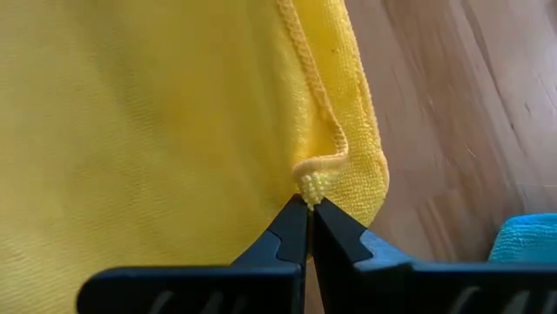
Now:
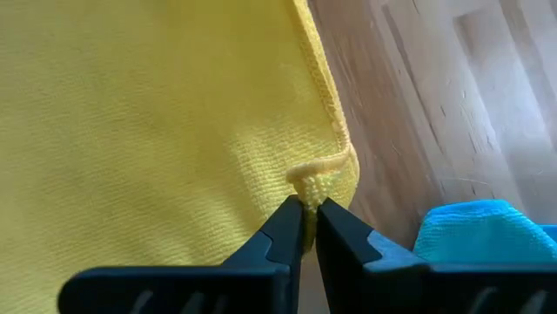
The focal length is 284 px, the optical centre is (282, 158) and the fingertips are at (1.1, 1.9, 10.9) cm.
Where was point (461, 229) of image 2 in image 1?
[549, 243]
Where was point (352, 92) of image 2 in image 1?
[422, 90]
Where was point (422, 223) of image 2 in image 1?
[499, 232]
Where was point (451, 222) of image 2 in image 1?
[536, 234]
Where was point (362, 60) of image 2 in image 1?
[435, 56]
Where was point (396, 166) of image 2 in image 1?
[470, 169]
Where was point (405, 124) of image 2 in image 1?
[481, 124]
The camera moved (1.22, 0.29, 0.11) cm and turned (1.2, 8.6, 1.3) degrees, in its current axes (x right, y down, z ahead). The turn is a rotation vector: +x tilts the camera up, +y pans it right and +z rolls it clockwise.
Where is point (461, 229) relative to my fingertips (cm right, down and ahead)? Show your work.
In image 1: (549, 243)
Lens distortion: small
Corrected for the turn = (549, 243) rotated by (-1.2, -8.6, -1.3) degrees = (481, 234)
Parallax in x = 481 − 461 = 20 px
Pixels from centre = 481 − 282 = 199 px
Depth = (focal length × move right − pixels from centre × move ahead) ÷ parallax = (284 × 1.22 − 199 × 0.11) ÷ 20 = (346.48 − 21.89) ÷ 20 = 324.59 ÷ 20 = 16.2 cm
Right of the camera ≈ 10.4 cm
Down from the camera ≈ 4.1 cm
Offset = (right, down, depth) − fingertips = (10.4, 4.1, 16.2) − (1.1, 1.9, 10.9) = (9.3, 2.2, 5.3) cm
Between the fingers? no
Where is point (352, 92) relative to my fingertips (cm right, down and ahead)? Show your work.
In image 1: (422, 90)
Lens distortion: small, but there's too little parallax to triangulate reliably
Depth ≈ 16.4 cm
Right of the camera = (x − centre x) × depth ÷ focal length = (352 − 282) × 16.4 ÷ 284 = 4.0 cm
Down from the camera = (y − centre y) × depth ÷ focal length = (92 − 158) × 16.4 ÷ 284 = -3.8 cm
Offset = (right, down, depth) − fingertips = (4.0, -3.8, 16.4) − (1.1, 1.9, 10.9) = (2.9, -5.7, 5.5) cm
Between the fingers? no
